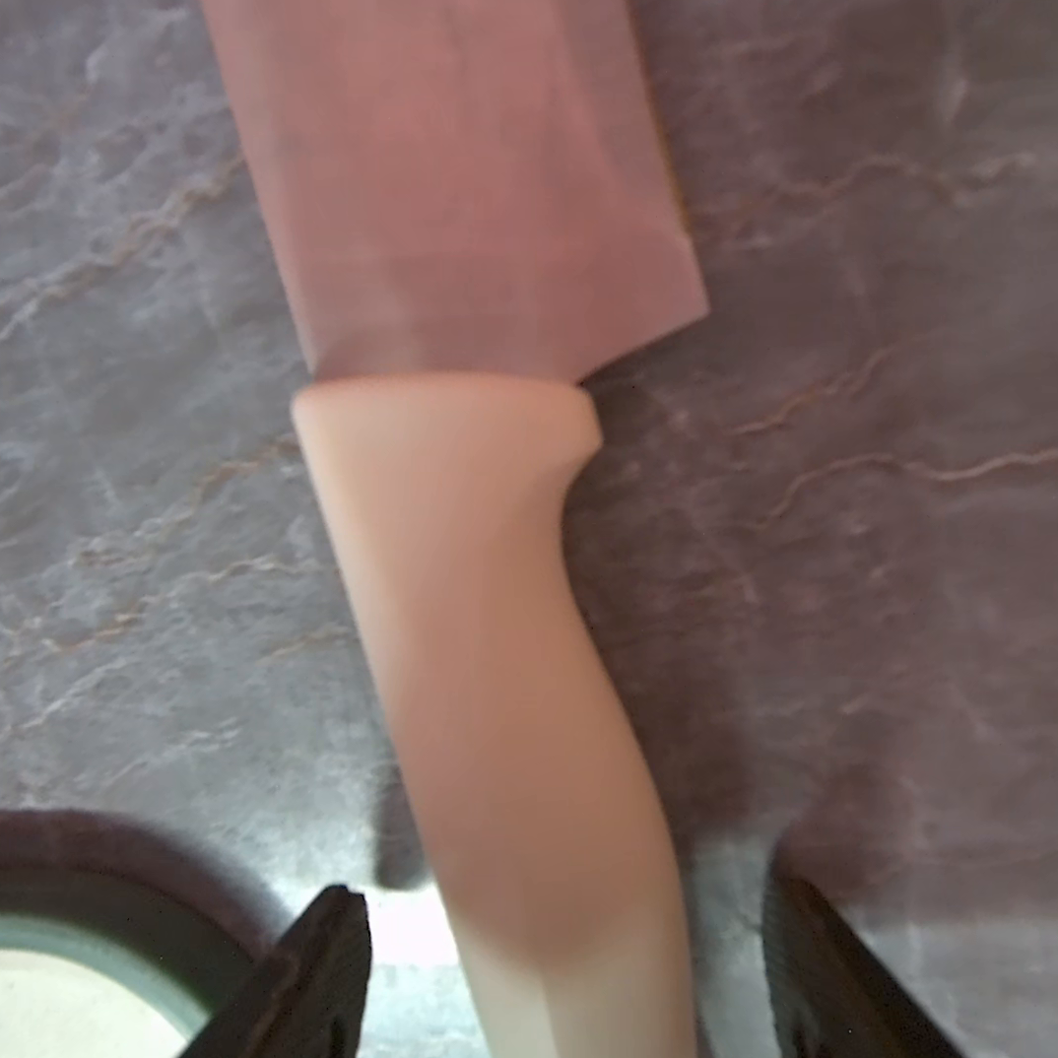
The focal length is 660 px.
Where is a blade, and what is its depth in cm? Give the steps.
Location: (440, 97)
Opposite edges: (261, 207), (649, 103)
Span in the image = sqrt((649 - 261)^2 + (207 - 103)^2) = 402 px
Real span: about 4.9 cm
Distance = focal length * real span / span in the image = 660 * 4.9 / 402 = 8.0 cm
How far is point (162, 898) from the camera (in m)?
0.108
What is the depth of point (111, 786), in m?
0.106
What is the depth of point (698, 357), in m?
0.083
